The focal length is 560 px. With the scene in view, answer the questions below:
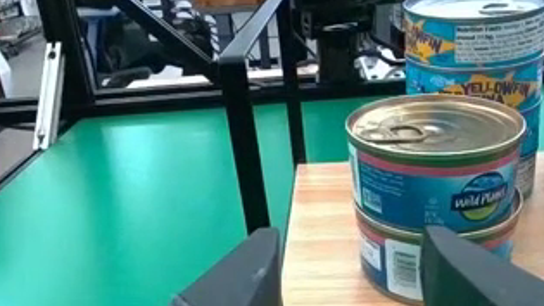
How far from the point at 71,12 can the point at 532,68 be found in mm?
650

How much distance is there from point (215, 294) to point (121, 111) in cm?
80.4

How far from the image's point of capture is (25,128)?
0.844 meters

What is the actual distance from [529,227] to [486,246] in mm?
92

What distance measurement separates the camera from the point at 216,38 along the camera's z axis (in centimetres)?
212.1

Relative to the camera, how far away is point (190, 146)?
67.7 centimetres

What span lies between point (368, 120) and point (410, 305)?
98mm

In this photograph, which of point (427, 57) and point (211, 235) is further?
point (211, 235)

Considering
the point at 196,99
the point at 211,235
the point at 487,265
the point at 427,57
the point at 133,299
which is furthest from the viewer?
the point at 196,99

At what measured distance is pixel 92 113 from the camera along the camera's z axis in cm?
84.9

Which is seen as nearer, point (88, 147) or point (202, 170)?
point (202, 170)

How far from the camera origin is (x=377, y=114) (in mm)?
303

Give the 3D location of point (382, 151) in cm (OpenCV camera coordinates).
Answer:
(5.0, -0.1, 25.4)

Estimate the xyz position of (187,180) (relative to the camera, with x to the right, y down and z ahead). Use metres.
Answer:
(-0.087, 0.029, 0.582)

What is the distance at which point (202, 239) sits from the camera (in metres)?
0.457

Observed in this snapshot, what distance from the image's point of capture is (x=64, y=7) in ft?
2.565

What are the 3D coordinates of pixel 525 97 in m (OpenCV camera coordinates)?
(0.154, -0.033, 0.335)

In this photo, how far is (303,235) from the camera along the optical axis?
0.360 m

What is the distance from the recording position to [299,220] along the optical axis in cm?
38.0

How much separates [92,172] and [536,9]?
48.9 cm

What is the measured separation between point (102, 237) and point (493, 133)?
0.347 m

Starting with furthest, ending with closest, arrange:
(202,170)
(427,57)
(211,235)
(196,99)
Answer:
(196,99), (202,170), (211,235), (427,57)

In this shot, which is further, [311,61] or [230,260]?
[311,61]
